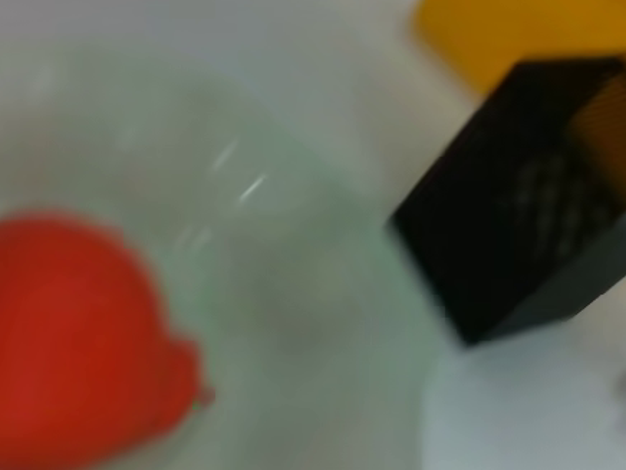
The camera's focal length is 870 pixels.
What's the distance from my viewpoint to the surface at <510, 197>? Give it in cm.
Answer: 34.1 centimetres.
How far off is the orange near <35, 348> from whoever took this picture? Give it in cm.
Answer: 23.8 centimetres.
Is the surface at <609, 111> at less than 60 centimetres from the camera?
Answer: Yes.
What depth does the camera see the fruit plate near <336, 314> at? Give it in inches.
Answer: 13.7 inches.
